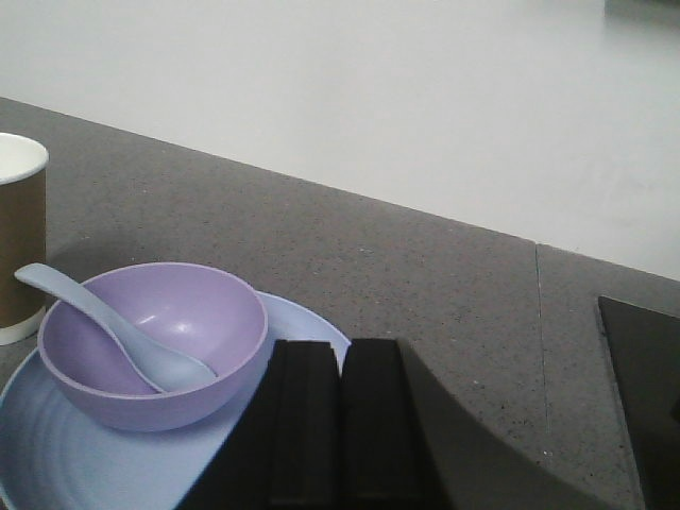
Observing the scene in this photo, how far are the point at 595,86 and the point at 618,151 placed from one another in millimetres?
77

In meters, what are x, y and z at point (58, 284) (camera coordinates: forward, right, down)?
(0.339, -0.181, 0.029)

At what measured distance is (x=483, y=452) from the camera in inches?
2.86

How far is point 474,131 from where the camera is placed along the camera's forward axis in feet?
2.042

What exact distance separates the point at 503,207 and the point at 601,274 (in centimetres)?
13.4

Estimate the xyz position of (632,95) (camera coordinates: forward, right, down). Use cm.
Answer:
(56.0, 30.6, -15.2)

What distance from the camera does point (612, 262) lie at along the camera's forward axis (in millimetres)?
638

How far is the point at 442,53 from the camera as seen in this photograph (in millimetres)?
598

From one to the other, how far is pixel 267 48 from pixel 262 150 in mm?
132

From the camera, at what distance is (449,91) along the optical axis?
613 millimetres

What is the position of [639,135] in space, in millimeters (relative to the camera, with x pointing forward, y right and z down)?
(574, 321, -112)

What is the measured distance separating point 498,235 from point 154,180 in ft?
1.403

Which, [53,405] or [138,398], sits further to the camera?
[53,405]

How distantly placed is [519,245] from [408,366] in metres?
0.577

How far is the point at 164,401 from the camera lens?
0.278 meters

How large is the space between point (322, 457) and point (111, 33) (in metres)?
0.772

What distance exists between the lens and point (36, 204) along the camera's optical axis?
1.147 feet

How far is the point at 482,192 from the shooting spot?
2.134 ft

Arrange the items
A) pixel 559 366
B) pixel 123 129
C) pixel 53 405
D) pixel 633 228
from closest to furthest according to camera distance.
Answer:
pixel 53 405 → pixel 559 366 → pixel 633 228 → pixel 123 129

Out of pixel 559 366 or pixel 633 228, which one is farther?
pixel 633 228

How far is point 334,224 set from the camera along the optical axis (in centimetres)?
61.3

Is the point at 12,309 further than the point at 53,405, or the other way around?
the point at 12,309

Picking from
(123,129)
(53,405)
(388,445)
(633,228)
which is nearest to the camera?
(388,445)
